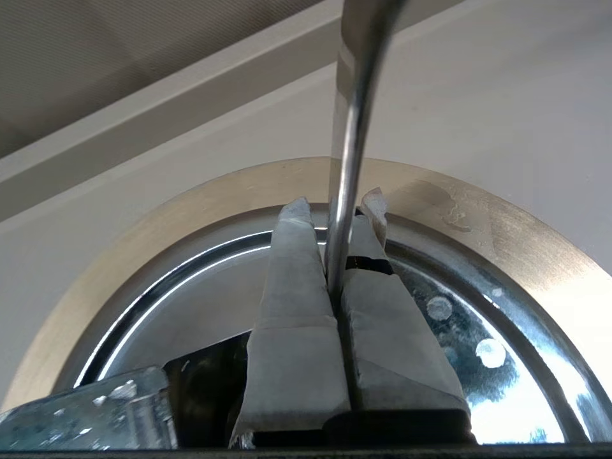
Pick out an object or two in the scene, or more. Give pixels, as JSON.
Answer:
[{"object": "slanted ladle handle", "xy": [352, 128]}]

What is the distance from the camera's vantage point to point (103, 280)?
199 mm

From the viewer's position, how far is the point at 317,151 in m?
0.22

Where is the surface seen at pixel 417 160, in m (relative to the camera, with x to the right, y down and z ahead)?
(0.055, -0.034, 0.207)

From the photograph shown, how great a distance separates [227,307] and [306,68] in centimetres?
13.6

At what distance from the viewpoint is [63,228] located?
0.23 meters

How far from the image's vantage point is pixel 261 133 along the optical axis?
0.23 metres

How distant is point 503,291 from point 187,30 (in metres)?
0.19

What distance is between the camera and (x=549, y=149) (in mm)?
198

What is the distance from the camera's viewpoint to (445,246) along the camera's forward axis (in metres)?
0.18

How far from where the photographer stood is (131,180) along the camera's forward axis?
229 mm

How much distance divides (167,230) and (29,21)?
0.352ft

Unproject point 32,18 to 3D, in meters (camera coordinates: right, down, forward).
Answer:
(-0.116, -0.090, 0.169)

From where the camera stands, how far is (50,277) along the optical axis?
0.22 meters

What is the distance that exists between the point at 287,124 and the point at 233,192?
50 mm
